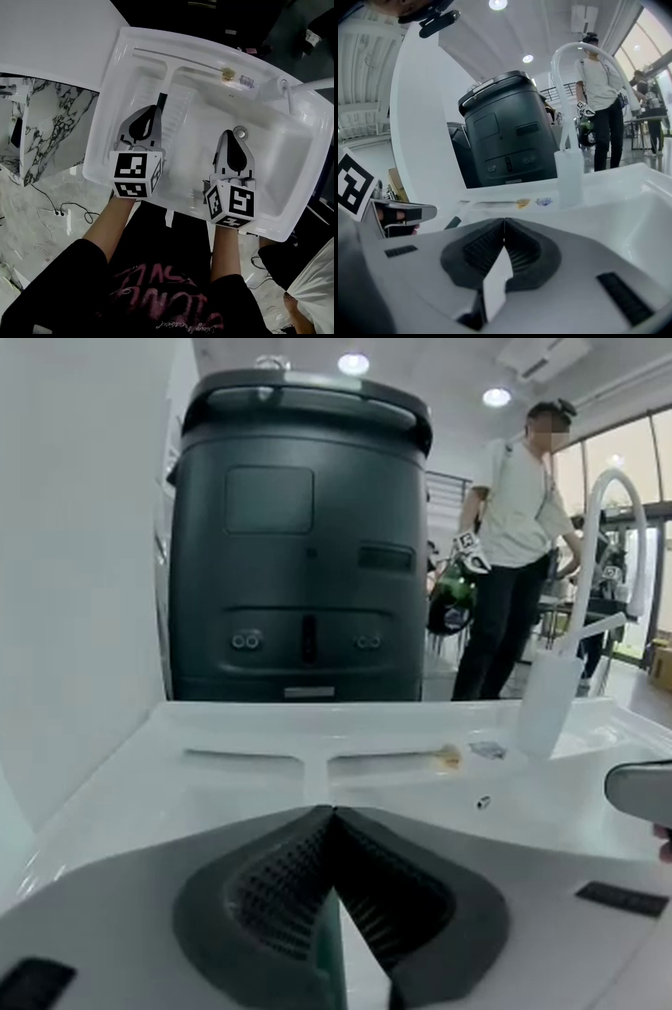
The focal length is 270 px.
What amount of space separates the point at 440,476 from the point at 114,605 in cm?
623.5

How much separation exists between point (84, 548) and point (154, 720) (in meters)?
0.18

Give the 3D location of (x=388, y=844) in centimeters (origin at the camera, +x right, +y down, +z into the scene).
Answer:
(1.6, 5.2, 7.6)

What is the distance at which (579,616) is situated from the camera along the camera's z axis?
23.5 cm

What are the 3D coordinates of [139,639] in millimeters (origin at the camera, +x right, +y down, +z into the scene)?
(-217, -38, 266)

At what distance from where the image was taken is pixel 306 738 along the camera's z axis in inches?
11.10

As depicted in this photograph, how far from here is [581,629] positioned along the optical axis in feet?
0.78

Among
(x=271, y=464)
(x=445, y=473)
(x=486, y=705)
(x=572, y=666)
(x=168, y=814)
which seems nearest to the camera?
(x=168, y=814)

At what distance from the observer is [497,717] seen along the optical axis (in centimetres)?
32.5

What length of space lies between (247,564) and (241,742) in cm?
32.0

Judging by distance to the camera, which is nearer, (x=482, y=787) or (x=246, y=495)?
(x=482, y=787)

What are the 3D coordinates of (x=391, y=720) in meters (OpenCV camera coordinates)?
(0.064, 0.053, 0.311)

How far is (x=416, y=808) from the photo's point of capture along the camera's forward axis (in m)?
0.24

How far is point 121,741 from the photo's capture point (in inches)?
8.89

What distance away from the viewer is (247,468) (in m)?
0.40

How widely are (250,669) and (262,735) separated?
23.9 centimetres

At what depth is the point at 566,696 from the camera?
24.8 centimetres

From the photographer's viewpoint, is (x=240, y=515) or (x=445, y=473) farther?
(x=445, y=473)

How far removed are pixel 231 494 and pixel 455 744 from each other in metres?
0.51

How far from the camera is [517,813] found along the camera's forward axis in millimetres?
259

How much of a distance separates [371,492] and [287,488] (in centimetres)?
15.3

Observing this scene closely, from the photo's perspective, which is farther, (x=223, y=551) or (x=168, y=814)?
(x=223, y=551)

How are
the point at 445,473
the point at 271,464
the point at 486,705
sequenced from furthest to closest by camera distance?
the point at 445,473, the point at 271,464, the point at 486,705
